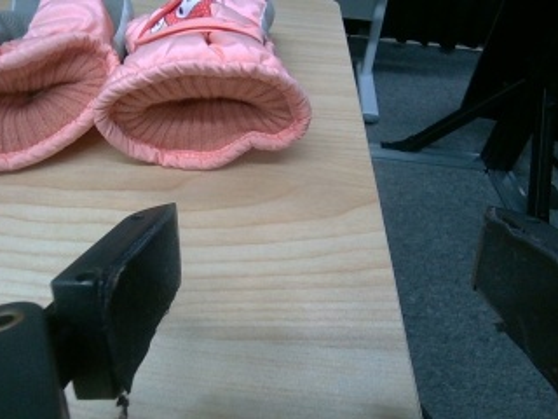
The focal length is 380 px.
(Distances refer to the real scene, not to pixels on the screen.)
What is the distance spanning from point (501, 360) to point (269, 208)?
2.723 ft

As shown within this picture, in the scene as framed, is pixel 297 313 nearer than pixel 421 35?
Yes

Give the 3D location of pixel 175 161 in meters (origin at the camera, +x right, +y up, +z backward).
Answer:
(-0.052, 0.024, -0.191)

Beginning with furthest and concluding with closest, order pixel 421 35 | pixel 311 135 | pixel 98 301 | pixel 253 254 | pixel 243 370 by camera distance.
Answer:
pixel 421 35, pixel 311 135, pixel 253 254, pixel 243 370, pixel 98 301

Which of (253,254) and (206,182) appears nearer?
(253,254)

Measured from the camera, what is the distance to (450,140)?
1341 millimetres

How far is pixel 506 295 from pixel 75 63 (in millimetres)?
200

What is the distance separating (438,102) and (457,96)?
0.118 m

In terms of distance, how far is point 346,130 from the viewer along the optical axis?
0.231 meters

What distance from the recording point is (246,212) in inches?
6.89

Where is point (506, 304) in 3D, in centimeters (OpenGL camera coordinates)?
(4.9, -2.1, -8.1)

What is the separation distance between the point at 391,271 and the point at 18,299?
14.0cm

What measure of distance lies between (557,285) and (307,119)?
0.135m

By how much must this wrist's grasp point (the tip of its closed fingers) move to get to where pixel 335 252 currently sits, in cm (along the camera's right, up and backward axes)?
(1.2, -1.2, -4.9)

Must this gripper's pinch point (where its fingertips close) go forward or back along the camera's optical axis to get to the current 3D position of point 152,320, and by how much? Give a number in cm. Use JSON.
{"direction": "back", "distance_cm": 3.2}

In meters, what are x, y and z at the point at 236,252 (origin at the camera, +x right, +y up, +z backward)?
(-0.018, -0.018, -0.158)

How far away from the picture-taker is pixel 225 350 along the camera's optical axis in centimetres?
12.7

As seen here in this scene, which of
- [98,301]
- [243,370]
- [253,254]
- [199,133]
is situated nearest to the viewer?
[98,301]

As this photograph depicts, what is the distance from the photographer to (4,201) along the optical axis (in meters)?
0.171

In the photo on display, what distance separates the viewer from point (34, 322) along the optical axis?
2.33 inches

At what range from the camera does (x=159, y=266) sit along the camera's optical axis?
0.084 meters

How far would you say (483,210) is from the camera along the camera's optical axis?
3.626 ft

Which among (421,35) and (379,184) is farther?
(421,35)

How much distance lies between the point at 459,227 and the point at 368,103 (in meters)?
0.618

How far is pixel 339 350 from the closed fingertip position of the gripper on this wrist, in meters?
0.046

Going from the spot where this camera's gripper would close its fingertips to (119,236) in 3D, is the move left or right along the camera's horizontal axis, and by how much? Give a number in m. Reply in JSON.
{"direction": "left", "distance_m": 0.044}

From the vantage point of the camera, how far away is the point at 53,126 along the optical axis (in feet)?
0.599
